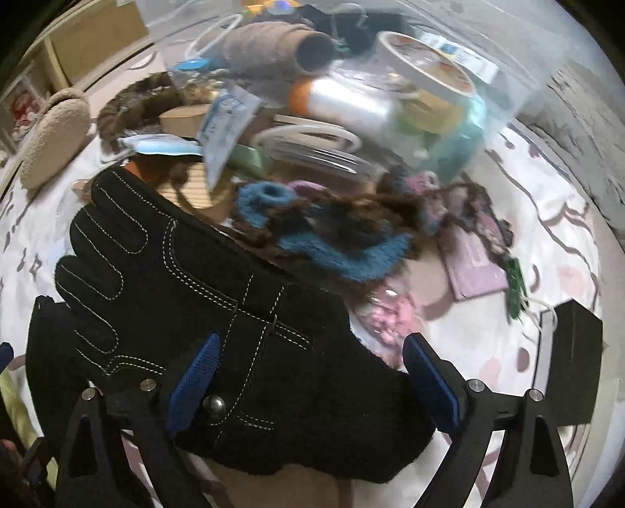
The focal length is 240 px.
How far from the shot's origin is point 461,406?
0.201 ft

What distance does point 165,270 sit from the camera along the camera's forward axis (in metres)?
0.127

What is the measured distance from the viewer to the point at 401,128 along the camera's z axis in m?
0.167

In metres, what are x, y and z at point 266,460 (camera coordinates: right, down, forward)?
(-0.025, 0.100, 0.094)

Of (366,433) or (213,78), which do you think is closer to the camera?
(366,433)

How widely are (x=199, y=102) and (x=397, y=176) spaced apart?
24.2 centimetres

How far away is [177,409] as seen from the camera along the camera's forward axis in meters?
0.062

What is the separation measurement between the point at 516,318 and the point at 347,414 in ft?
0.600

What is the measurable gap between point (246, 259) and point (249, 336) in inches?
1.76

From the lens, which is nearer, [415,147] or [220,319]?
[220,319]

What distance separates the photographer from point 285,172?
0.175 metres

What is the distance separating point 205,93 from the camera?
204mm

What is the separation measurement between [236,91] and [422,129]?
0.158 meters

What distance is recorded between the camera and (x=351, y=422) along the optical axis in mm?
104

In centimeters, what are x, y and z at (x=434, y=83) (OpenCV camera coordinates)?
(8.9, -13.6, 12.2)

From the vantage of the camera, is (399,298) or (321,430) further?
(399,298)

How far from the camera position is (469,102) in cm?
13.2

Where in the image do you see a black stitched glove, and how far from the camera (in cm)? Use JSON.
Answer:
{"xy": [219, 297], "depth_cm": 13.0}
